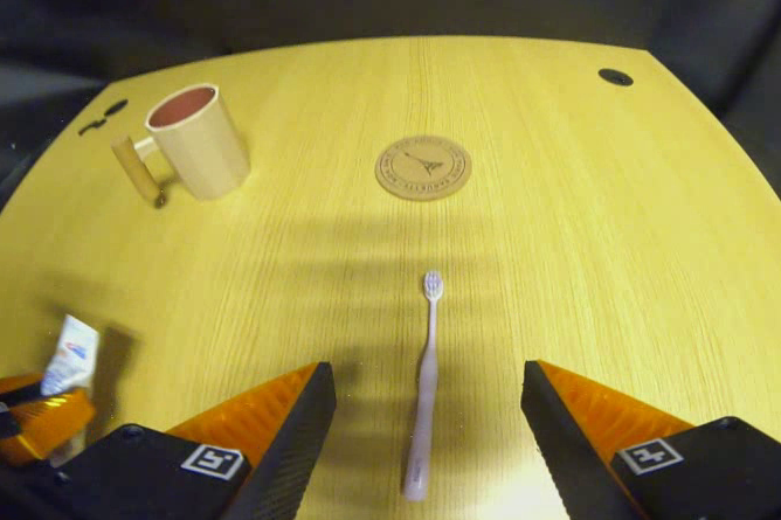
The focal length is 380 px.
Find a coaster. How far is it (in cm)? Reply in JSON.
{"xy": [423, 167], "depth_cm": 36.3}
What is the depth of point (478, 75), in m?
0.486
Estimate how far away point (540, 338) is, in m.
0.239
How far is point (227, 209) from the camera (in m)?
0.337
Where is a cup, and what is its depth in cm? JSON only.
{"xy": [199, 140], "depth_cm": 29.3}
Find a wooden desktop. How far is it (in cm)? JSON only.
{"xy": [620, 243], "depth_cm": 28.8}
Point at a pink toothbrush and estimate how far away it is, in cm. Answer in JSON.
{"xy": [424, 383], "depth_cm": 21.7}
